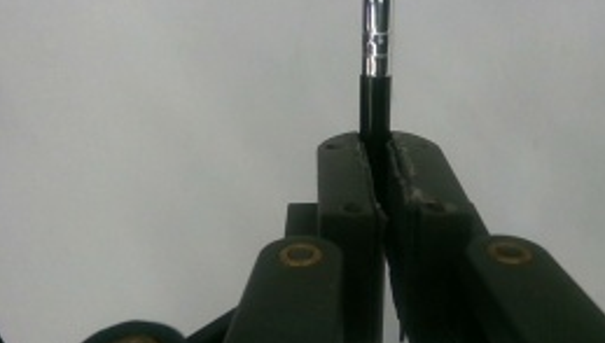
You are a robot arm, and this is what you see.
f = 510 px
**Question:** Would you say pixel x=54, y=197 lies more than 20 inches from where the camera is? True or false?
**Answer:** false

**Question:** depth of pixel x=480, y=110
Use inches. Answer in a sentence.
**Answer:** That's 6.2 inches.

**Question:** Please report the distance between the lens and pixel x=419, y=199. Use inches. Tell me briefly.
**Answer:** 3.2 inches, roughly.

